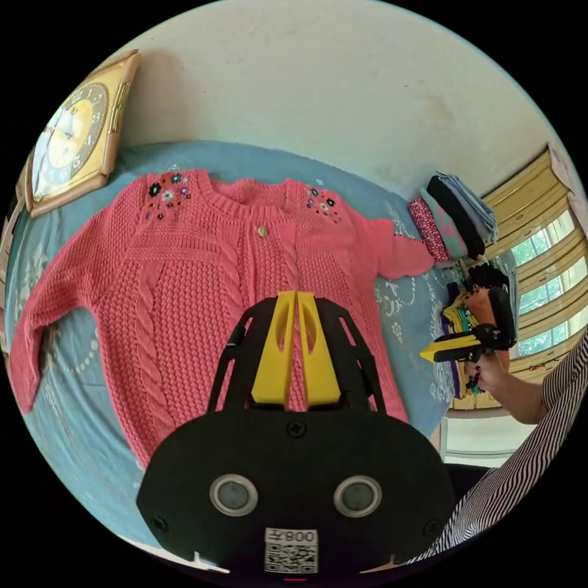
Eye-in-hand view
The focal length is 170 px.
is the spot at pixel (269, 399) closer than 3 cm to the camera
Return a boolean.

False

How far does the camera sit from the spot at pixel (421, 206)? [cm]

About 70.0 cm.

Quick one: depth of the spot at pixel (429, 202)? [cm]

About 65.6 cm.

Estimate the camera's range to the spot at pixel (190, 176). [cm]

About 29.5 cm.

Tell me the distance from the viewpoint to the spot at pixel (424, 196). [cm]

About 67.3 cm.

Compare the depth of the spot at pixel (291, 181) and the spot at pixel (447, 257). Which is farther?

The spot at pixel (447, 257).

how far apart the spot at pixel (447, 257) and the spot at pixel (291, 181)
[cm]

About 84.4 cm.

